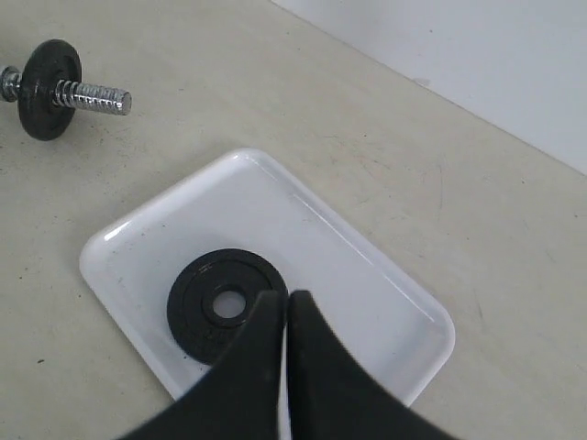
### How far are the gripper fingertips from the white tray seen at <241, 202>? Reply in plain English.
Straight-line range from the fingertips to the white tray seen at <241, 202>: 310 millimetres.

